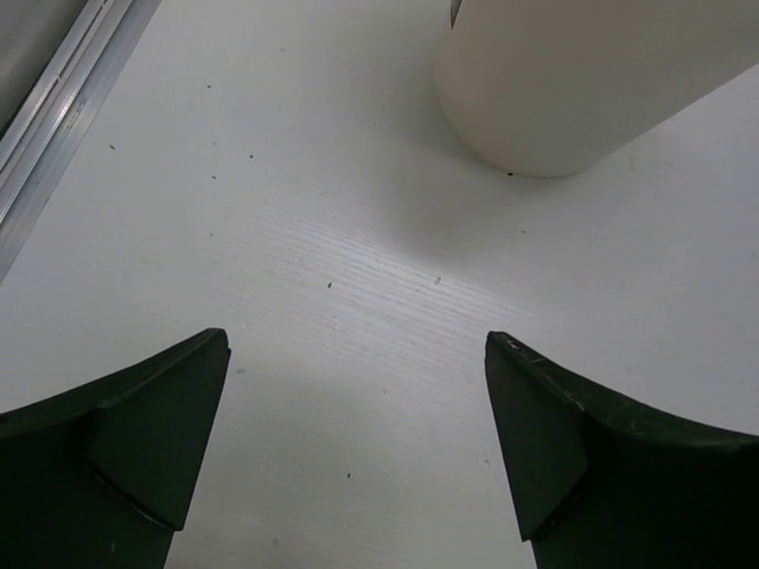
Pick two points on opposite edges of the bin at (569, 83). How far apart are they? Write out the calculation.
Actual size ≈ 17.0 cm
Edge pixels: (437, 88), (716, 88)
Apparent size = 716 - 437 = 279 px
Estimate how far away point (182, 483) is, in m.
0.116
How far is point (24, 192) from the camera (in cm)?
30.3
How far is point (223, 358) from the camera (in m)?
0.146
